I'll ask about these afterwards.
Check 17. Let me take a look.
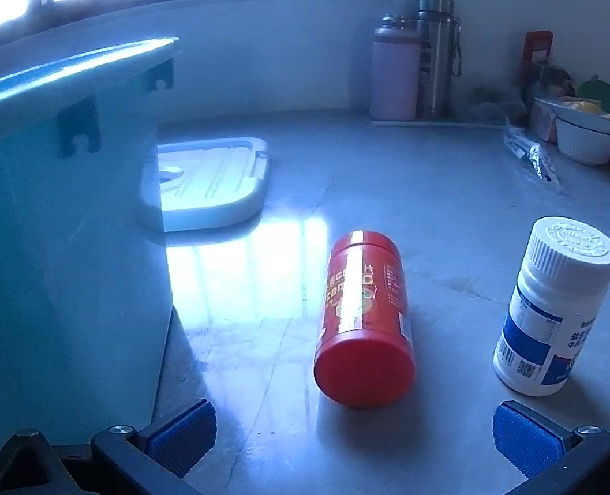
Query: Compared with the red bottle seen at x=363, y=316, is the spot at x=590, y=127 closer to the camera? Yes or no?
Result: no
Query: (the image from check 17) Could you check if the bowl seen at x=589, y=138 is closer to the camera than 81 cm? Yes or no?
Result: yes
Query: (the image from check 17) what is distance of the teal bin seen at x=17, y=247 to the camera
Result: 8.8 cm
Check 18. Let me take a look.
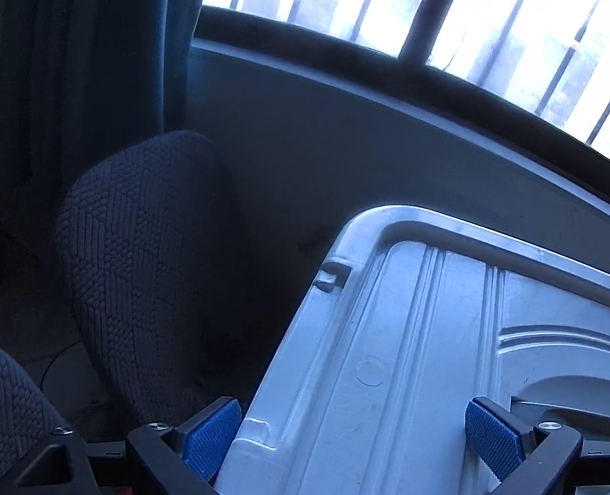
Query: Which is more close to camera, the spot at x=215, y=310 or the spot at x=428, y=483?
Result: the spot at x=428, y=483
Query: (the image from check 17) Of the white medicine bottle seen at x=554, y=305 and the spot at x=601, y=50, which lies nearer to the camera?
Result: the white medicine bottle seen at x=554, y=305
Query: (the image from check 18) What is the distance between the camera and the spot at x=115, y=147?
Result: 78.6 cm
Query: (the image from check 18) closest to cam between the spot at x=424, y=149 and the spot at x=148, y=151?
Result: the spot at x=148, y=151
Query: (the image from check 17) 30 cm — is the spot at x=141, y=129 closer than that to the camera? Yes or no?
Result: yes
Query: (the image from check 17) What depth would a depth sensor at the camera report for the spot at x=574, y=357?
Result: 19.3 cm
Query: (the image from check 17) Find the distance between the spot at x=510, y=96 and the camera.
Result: 74.3 cm
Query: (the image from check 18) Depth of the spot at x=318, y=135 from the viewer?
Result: 83.3 cm
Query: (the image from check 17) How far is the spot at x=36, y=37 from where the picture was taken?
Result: 65.7 cm
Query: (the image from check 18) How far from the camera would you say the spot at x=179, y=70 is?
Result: 75.9 cm
